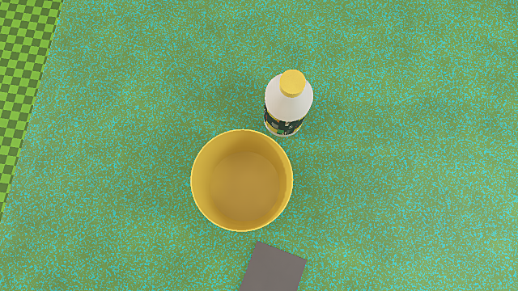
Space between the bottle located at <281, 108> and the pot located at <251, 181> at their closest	1 in
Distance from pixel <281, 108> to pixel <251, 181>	6 in
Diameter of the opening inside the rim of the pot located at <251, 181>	5 in
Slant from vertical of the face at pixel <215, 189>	90°
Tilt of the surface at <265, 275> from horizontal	0°
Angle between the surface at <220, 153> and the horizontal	82°
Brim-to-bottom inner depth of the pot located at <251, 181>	4 in
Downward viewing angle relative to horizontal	79°
